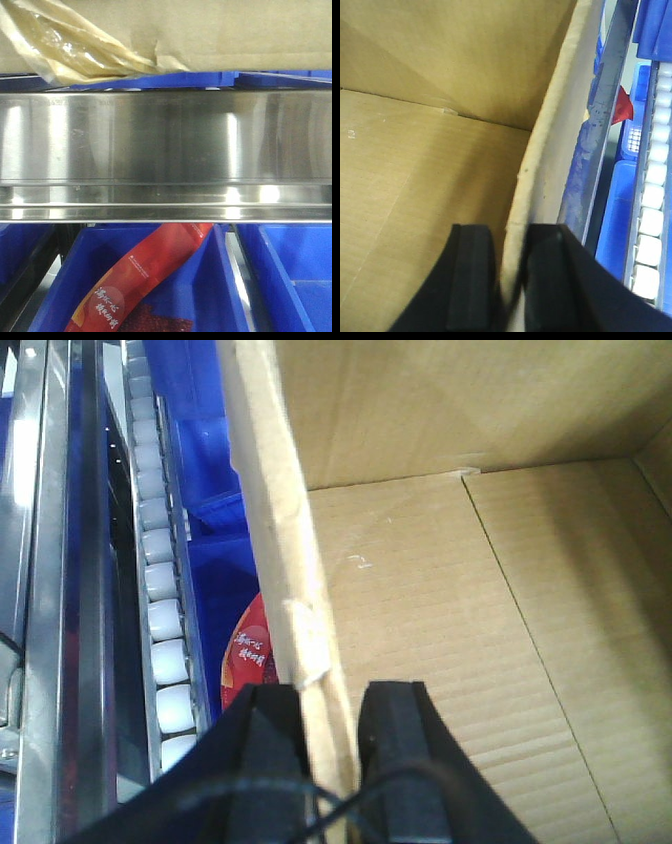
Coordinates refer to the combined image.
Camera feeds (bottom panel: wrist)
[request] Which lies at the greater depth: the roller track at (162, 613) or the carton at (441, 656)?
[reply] the roller track
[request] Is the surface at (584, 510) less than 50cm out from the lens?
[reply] yes
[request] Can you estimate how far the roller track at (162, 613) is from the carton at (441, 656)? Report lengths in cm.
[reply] roughly 23.6cm
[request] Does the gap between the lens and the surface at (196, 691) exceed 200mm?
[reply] yes
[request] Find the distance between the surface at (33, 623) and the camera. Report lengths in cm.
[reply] roughly 39.7cm
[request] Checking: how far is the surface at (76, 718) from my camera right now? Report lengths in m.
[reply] roughly 0.374m
